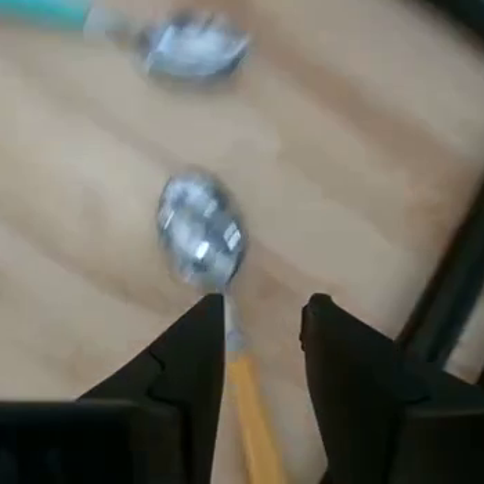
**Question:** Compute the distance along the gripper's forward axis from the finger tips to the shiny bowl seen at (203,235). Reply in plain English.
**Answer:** Looking down the gripper's axis, the fingertips are behind the shiny bowl seen at (203,235) by 12.3 cm.

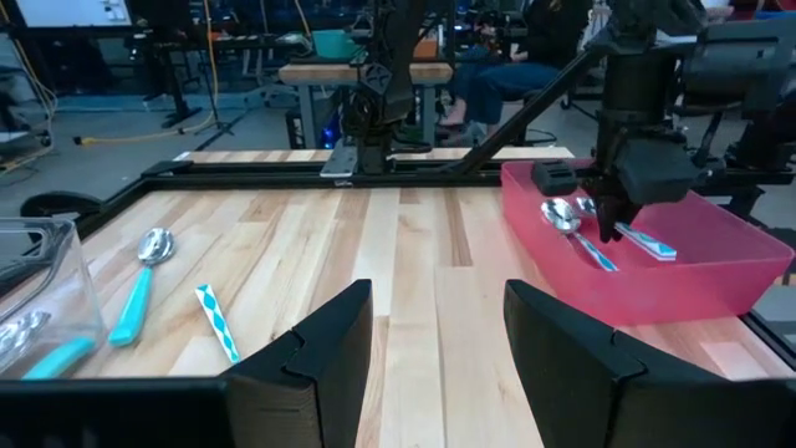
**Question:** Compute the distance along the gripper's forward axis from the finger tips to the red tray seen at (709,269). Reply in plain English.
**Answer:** Looking down the gripper's axis, the fingertips are behind the red tray seen at (709,269) by 20.4 cm.

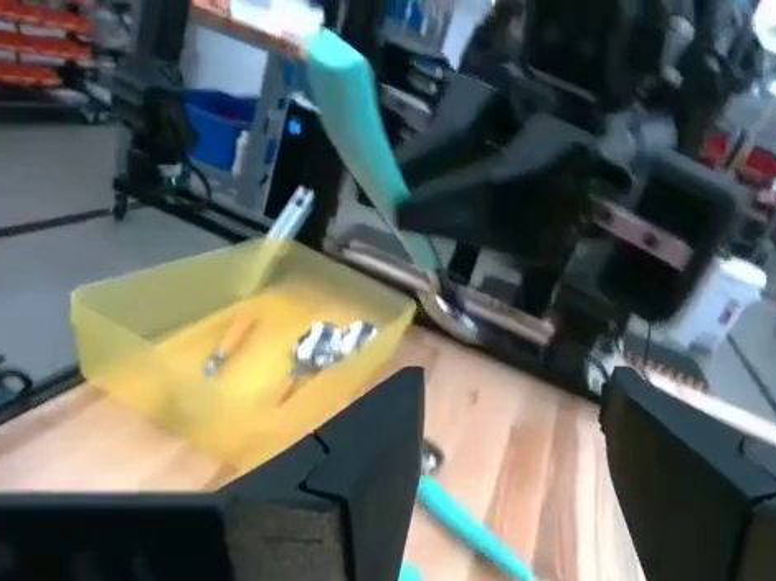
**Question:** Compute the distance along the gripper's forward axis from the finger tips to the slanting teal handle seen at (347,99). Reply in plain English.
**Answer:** Looking down the gripper's axis, the fingertips are behind the slanting teal handle seen at (347,99) by 5.3 cm.

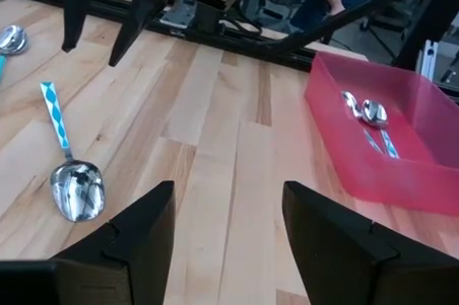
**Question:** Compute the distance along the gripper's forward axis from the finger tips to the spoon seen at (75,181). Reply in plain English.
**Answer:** Looking down the gripper's axis, the fingertips are behind the spoon seen at (75,181) by 15.0 cm.

